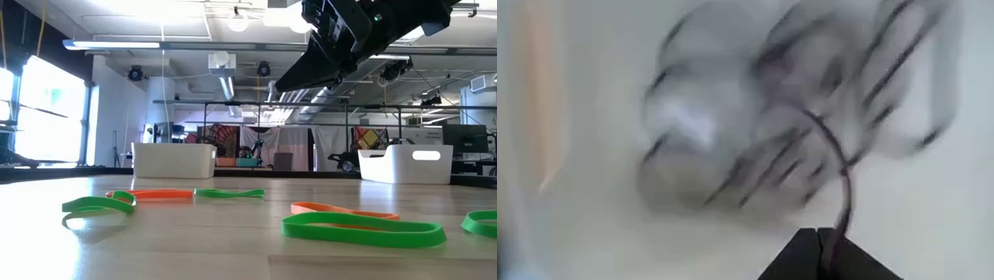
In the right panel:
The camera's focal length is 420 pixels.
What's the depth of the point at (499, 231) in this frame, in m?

Roughly 0.206m.

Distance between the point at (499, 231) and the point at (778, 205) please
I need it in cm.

Straight line: 13.5cm.

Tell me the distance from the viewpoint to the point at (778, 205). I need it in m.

0.215m.

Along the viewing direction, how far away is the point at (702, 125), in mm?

Approximately 198mm.

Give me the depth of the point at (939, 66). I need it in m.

Depth: 0.194m.

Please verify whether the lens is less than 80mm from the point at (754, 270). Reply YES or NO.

NO

